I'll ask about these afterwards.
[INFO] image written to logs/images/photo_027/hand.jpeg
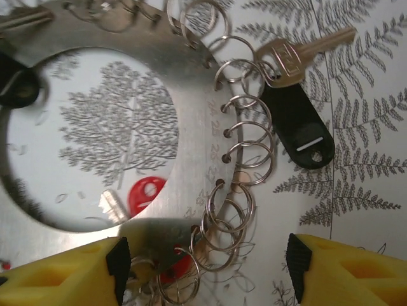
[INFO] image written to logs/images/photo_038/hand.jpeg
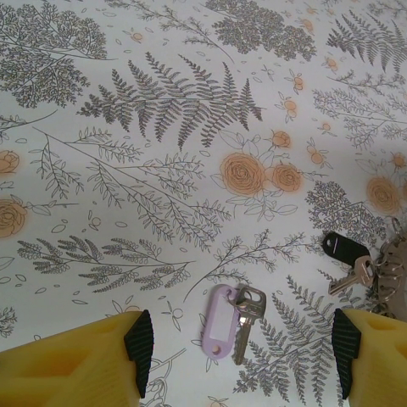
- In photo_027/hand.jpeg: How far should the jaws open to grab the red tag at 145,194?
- 1.2 cm.
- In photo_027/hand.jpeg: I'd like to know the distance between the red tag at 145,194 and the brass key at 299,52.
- 10.2 cm.
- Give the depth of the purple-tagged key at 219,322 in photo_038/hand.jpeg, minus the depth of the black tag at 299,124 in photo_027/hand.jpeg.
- 11.0 cm.
